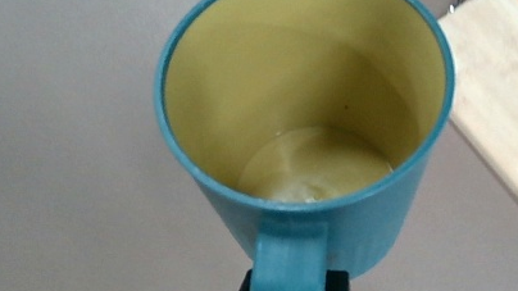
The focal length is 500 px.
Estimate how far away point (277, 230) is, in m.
0.126
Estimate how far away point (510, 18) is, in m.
0.430
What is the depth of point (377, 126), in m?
0.196
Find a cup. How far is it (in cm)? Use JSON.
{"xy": [304, 81], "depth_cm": 18.9}
